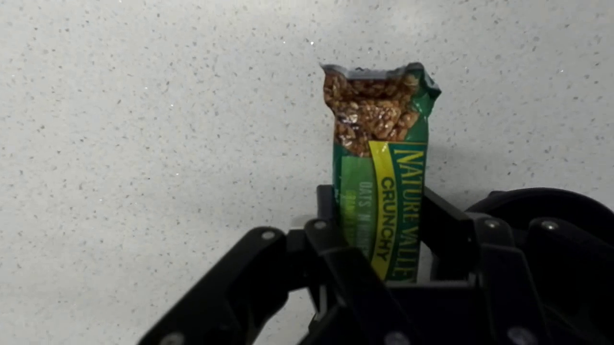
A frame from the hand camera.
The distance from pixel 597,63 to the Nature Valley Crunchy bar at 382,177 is 21.4 cm.
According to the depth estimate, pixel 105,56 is 25.7 cm from the camera.
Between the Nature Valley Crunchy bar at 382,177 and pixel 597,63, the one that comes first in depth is the Nature Valley Crunchy bar at 382,177.
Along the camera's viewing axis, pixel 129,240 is 28.3 cm out.
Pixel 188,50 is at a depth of 25.5 cm.
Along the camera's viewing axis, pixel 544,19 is 24.3 cm out.
